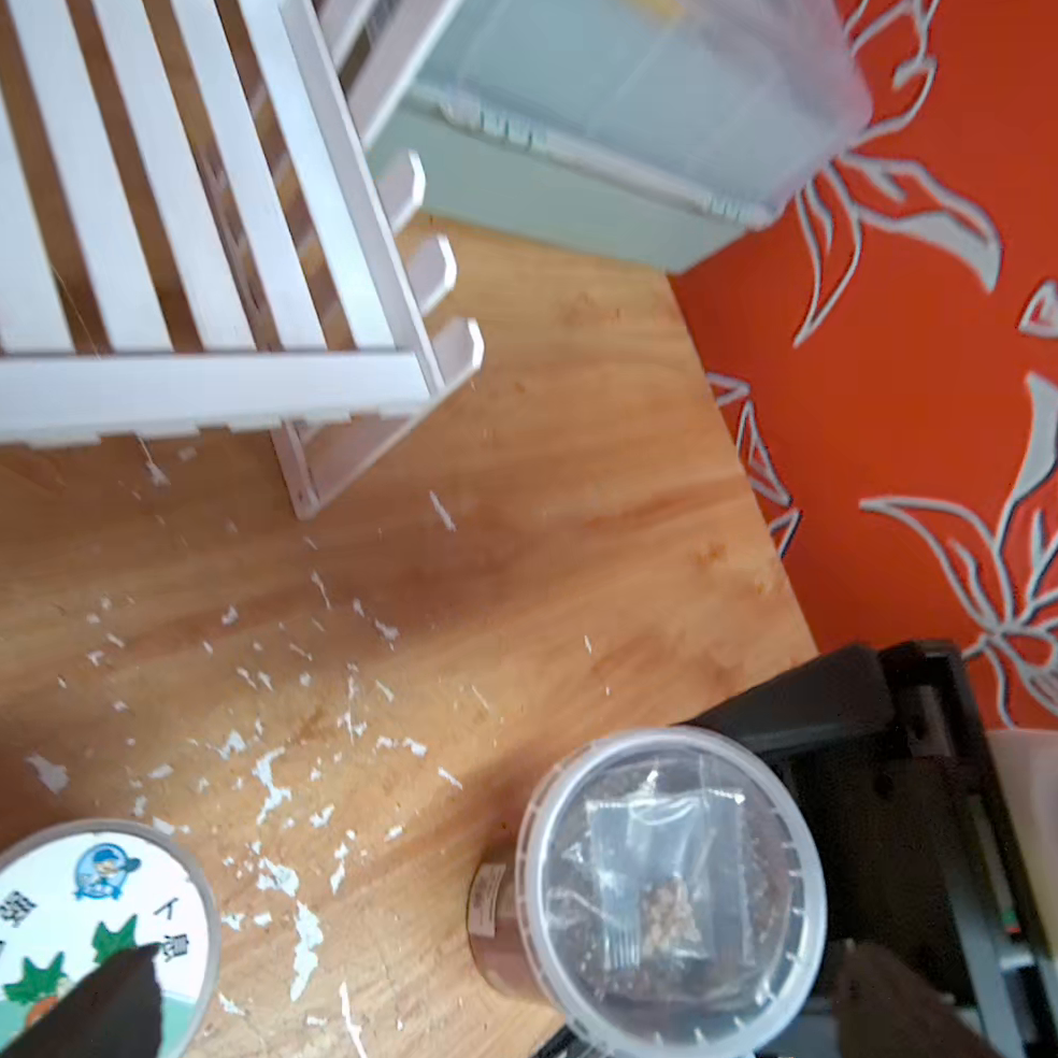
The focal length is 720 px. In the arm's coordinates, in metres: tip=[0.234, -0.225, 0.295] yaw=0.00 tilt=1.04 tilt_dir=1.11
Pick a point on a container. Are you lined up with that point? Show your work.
Container: pixel (88, 890)
Spot straight below the gripper: (88, 934)
Gap right in the picture ~ -0.018 m
Gap up in the picture ~ 0.013 m
Picture right, in the arm's axes = (cos(yaw), sin(yaw)) = (cos(0.00), sin(0.00)) = (1.000, 0.000)
Picture up, in the arm's axes = (-sin(yaw), cos(yaw)) = (0.000, 1.000)
Move = gap right * picture right + gap up * picture up = -0.018 * (1.000, 0.000) + 0.013 * (0.000, 1.000) = (-0.018, 0.013) m
New position = tip + move = (0.234, -0.225) + (-0.018, 0.013) = (0.216, -0.212) m
Distance to move = sqrt((-0.018)**2 + 0.013**2) = 0.022 m
Lined up (within 0.02 m)? 0.022 >= 0.02, so no
